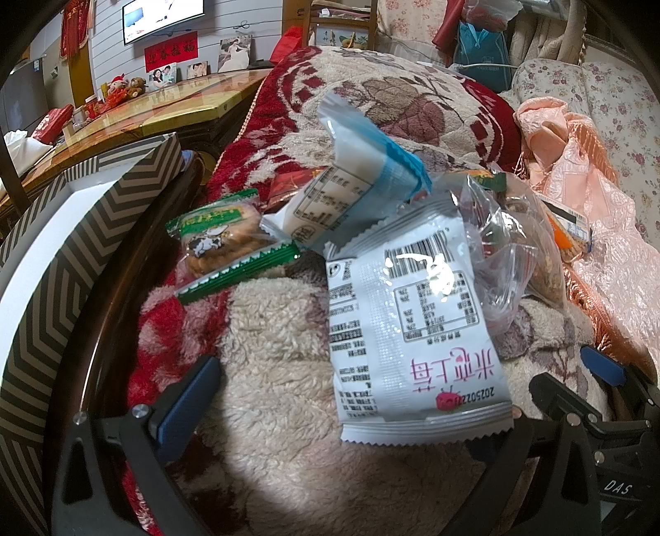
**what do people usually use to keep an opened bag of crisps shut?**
a clip or a peg

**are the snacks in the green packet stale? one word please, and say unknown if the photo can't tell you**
unknown

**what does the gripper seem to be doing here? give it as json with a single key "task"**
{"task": "probably picking up snack packets, maybe to put them in the box"}

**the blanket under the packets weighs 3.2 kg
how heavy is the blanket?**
3.2 kg

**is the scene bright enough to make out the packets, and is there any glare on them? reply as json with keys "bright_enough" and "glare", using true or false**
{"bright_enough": true, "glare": true}

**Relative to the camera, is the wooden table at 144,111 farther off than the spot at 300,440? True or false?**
true

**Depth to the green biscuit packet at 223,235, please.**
about 11.6 centimetres

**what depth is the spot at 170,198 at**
about 16.6 centimetres

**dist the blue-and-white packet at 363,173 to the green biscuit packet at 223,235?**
about 7.6 centimetres

